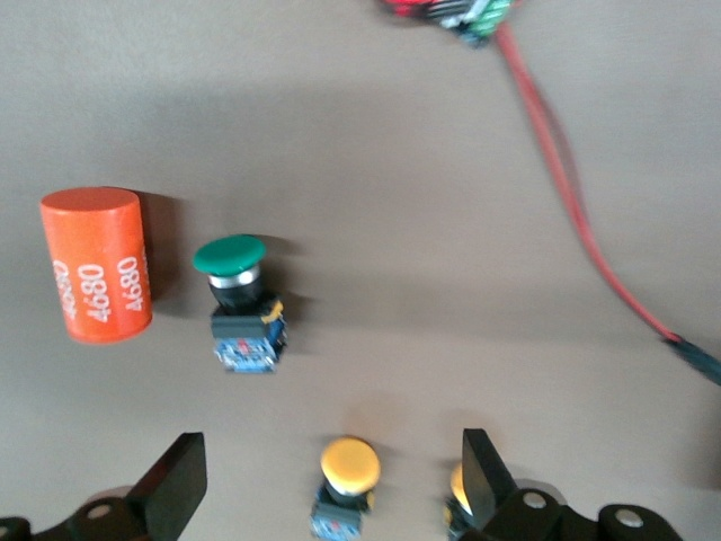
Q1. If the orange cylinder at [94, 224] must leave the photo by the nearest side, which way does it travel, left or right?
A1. left

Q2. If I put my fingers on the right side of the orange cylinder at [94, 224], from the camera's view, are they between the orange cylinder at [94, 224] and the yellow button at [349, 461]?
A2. yes

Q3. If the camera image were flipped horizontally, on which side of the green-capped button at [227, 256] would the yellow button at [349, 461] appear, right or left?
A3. left

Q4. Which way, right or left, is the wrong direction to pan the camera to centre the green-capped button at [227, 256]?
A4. right

